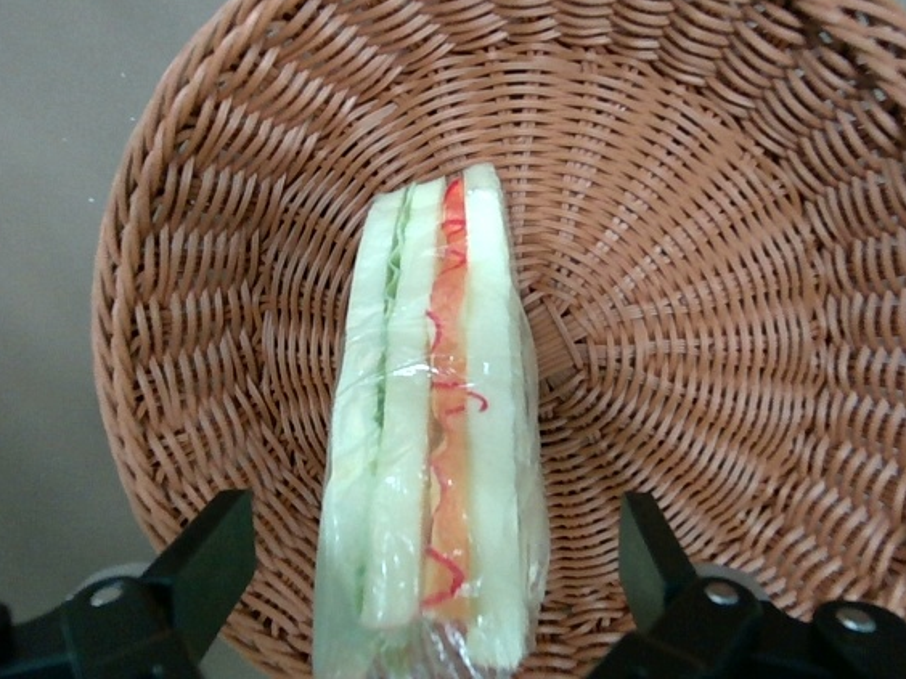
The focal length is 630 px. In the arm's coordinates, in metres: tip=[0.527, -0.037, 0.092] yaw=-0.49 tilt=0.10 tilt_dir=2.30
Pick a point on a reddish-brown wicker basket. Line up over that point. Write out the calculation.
Reddish-brown wicker basket: at (741, 262)
Where the gripper would land: (441, 501)
Gap right in the image ≈ 0.099 m
Gap up in the image ≈ 0.057 m
Image right, in the arm's axes = (cos(yaw), sin(yaw)) = (cos(-0.49), sin(-0.49)) = (0.882, -0.471)
Image up, in the arm's axes = (-sin(yaw), cos(yaw)) = (0.471, 0.882)
Move = gap right × image right + gap up × image up = 0.099 × (0.882, -0.471) + 0.057 × (0.471, 0.882) = (0.114, 0.004) m
Goal = tip + move = (0.527, -0.037) + (0.114, 0.004) = (0.641, -0.033) m
Distance to move = √(0.114² + 0.004²) = 0.114 m
Lined up already (within 0.02 m)? 0.114 ≥ 0.02, so no
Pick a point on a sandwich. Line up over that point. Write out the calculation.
Sandwich: at (434, 439)
Where the gripper would land: (441, 501)
Gap right in the image ≈ 0.000 m
Gap up in the image ≈ 0.019 m
Image right, in the arm's axes = (cos(yaw), sin(yaw)) = (cos(-0.49), sin(-0.49)) = (0.882, -0.471)
Image up, in the arm's axes = (-sin(yaw), cos(yaw)) = (0.471, 0.882)
Move = gap right × image right + gap up × image up = 0.000 × (0.882, -0.471) + 0.019 × (0.471, 0.882) = (0.009, 0.017) m
Goal = tip + move = (0.527, -0.037) + (0.009, 0.017) = (0.536, -0.020) m
Distance to move = √(0.009² + 0.017²) = 0.019 m
Lined up already (within 0.02 m)? 0.019 < 0.02, so yes
